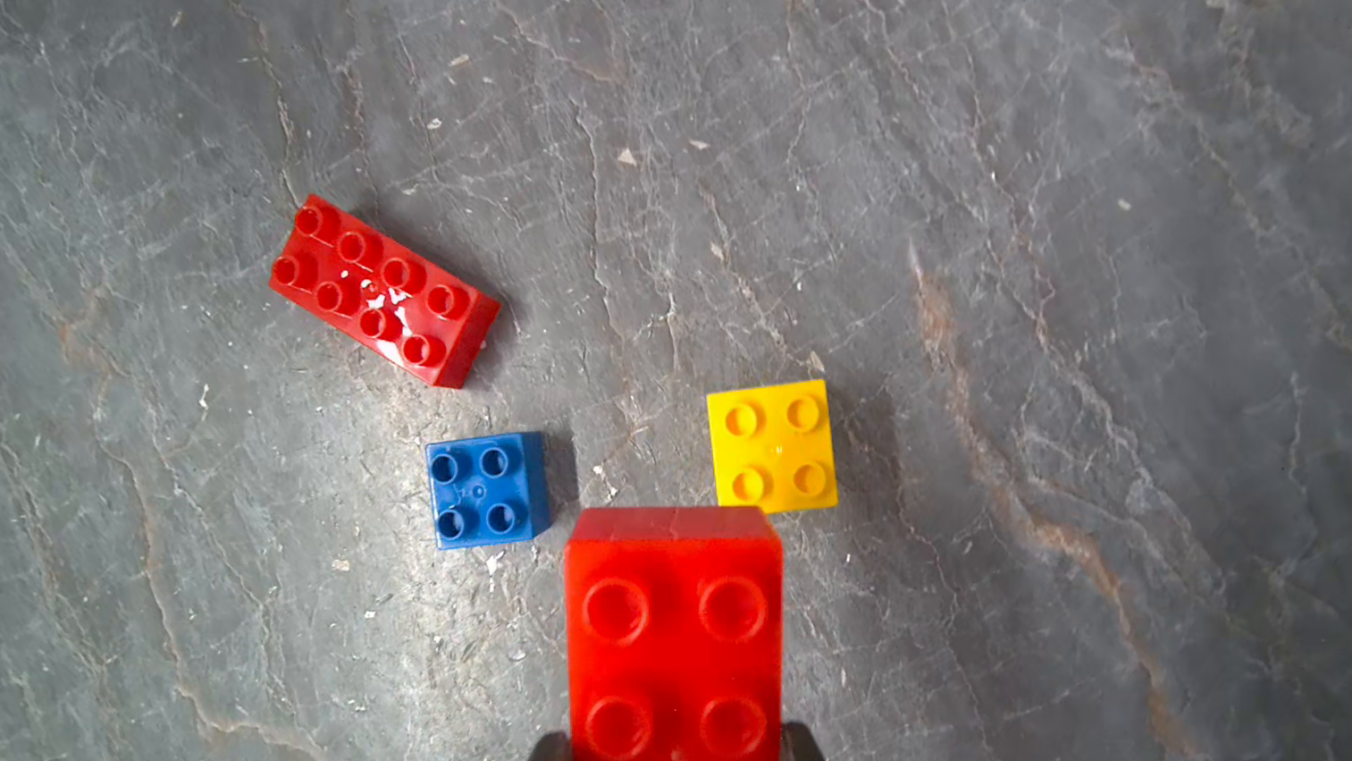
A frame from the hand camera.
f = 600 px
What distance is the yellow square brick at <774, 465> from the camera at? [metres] The camera is 0.164 metres from the yellow square brick at <774, 465>.
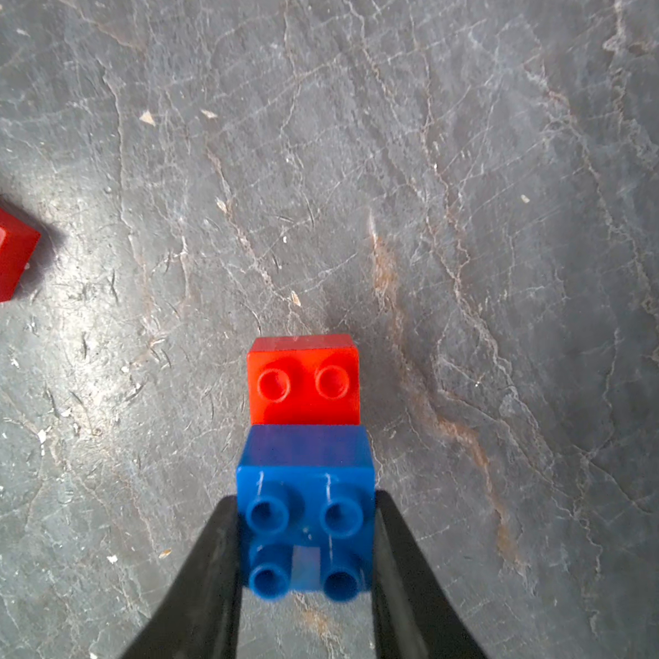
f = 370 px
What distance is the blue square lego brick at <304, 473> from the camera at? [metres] The camera is 0.083 metres from the blue square lego brick at <304, 473>.
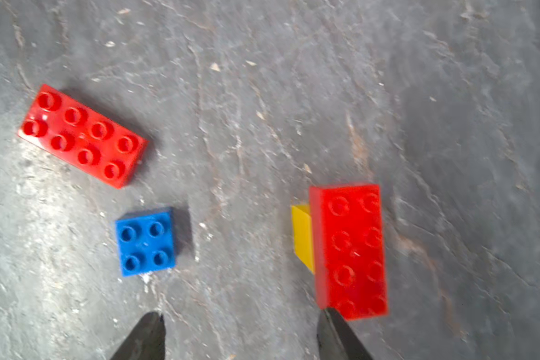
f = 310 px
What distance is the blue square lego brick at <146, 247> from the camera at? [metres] The camera is 0.183 metres from the blue square lego brick at <146, 247>.
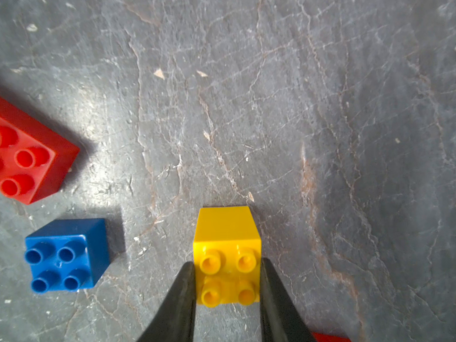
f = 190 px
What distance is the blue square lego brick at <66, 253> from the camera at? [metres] The camera is 0.105 metres from the blue square lego brick at <66, 253>.
